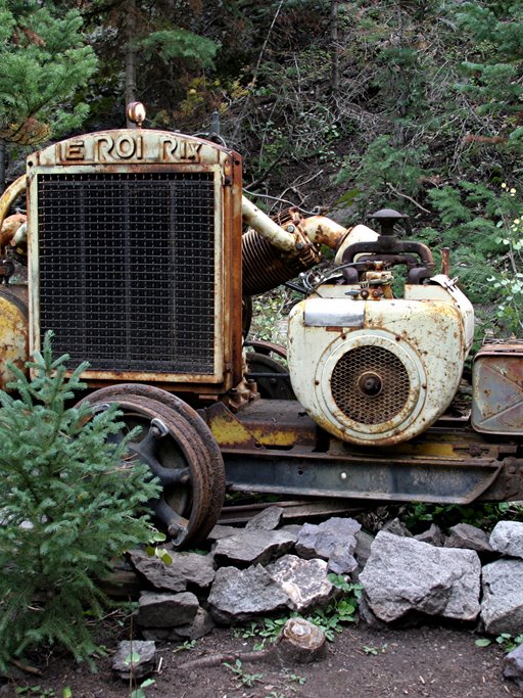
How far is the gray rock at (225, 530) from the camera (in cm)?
464.1
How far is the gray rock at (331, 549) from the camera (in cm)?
438.3
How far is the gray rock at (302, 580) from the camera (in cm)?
413.7
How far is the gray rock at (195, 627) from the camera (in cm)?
395.9
